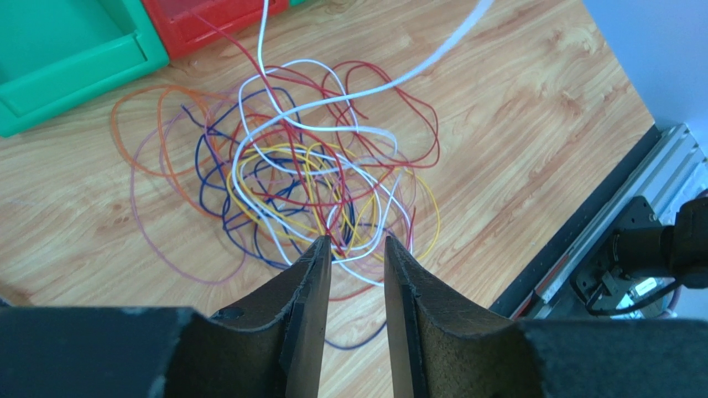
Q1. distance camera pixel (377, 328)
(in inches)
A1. Maybe 13.1 inches.

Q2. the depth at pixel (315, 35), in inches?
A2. Somewhere near 14.4 inches.

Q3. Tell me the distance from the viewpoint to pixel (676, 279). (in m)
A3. I'd estimate 0.387 meters.

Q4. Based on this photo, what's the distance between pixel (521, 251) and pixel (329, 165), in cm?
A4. About 24.6 centimeters.

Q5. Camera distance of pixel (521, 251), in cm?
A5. 41.4 centimeters.

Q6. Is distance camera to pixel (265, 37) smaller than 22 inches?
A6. Yes.

